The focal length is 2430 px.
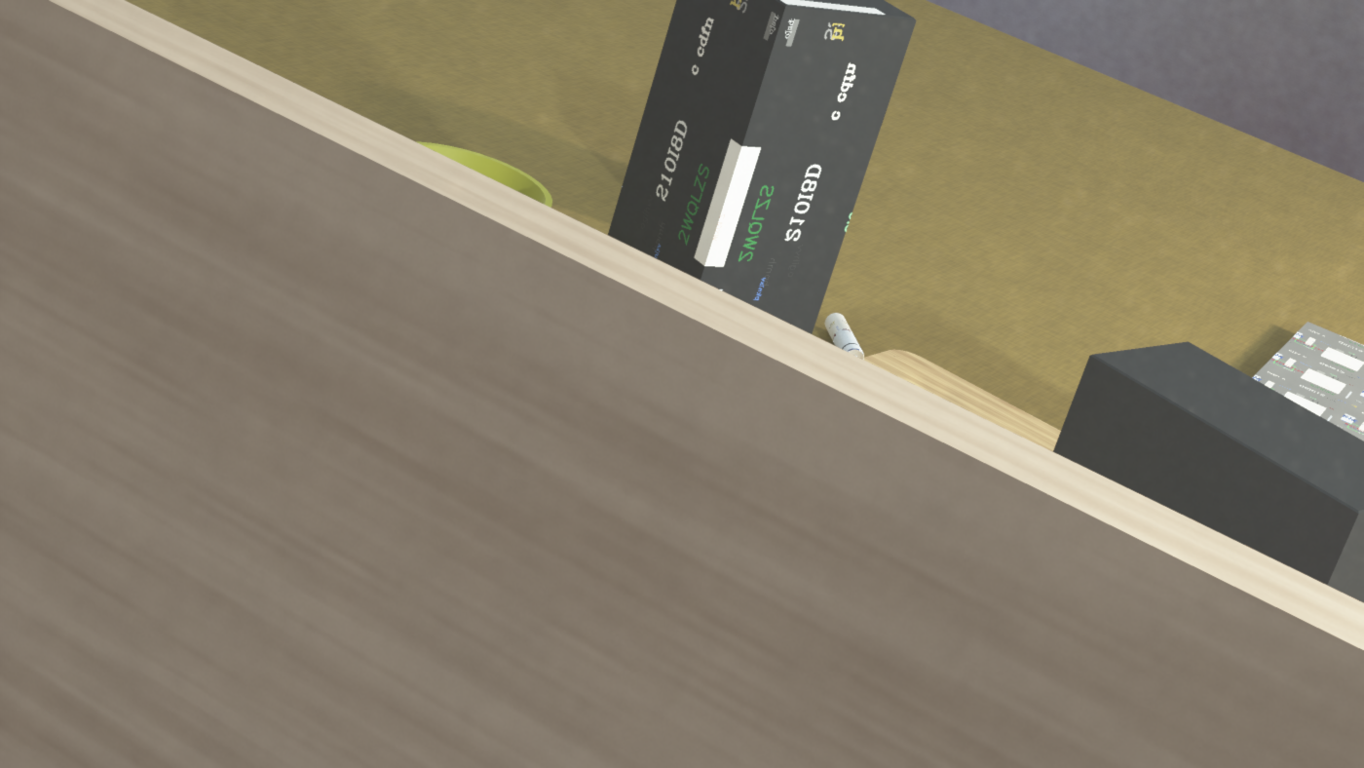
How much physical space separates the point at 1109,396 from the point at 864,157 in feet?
0.47

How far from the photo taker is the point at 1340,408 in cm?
131.9

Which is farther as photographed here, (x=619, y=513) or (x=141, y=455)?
(x=141, y=455)

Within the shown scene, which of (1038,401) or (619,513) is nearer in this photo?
(619,513)

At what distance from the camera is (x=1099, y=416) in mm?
1015

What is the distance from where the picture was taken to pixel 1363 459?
0.99 m

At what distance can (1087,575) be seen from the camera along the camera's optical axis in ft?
1.44

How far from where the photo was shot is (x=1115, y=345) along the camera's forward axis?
1.34 m

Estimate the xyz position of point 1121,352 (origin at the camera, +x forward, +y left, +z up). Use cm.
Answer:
(102.8, -18.6, 1.3)

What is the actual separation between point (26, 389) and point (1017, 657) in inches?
9.65

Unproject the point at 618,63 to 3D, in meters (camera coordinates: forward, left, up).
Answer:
(1.572, 0.041, 0.207)

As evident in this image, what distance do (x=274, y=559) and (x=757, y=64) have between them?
461mm

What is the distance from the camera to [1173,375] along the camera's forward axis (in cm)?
102.0

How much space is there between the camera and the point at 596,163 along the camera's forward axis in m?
1.37

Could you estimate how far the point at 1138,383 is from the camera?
100.0 cm

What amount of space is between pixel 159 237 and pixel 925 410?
0.18m

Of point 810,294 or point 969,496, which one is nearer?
point 969,496
